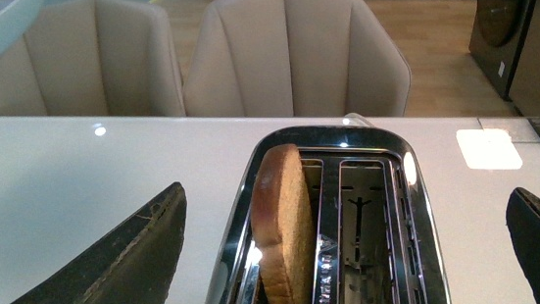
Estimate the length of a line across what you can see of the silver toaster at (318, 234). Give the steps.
Physical size ≈ 14.8 cm
Opposite edges: (224, 234), (435, 234)
Apparent size = 435 - 224 = 211 px
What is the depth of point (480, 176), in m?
0.593
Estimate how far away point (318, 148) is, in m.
0.346
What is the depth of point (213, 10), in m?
0.831
